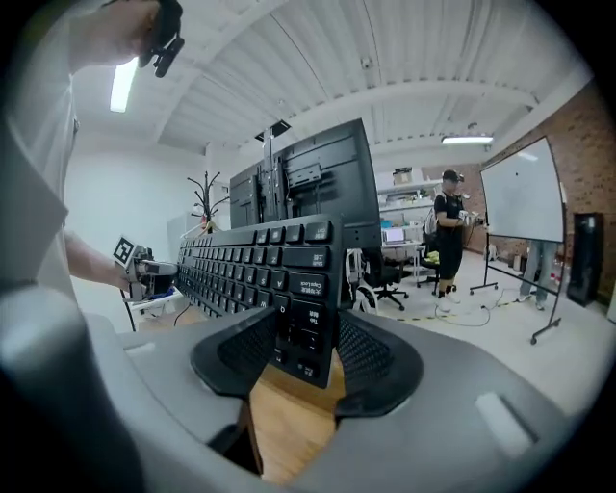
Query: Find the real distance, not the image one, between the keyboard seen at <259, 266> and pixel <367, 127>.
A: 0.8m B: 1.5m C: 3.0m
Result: C: 3.0m
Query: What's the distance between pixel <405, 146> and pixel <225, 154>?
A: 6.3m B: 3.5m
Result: B: 3.5m
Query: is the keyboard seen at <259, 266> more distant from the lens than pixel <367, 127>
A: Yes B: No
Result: B: No
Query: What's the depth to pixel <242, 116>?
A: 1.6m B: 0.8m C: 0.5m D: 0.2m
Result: A: 1.6m
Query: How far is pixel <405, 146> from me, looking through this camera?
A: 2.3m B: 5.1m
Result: A: 2.3m
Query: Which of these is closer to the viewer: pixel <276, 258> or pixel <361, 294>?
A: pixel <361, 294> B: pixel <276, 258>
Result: B: pixel <276, 258>
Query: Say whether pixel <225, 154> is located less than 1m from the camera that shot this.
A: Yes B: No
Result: B: No
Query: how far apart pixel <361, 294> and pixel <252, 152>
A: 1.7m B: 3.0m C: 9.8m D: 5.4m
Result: B: 3.0m
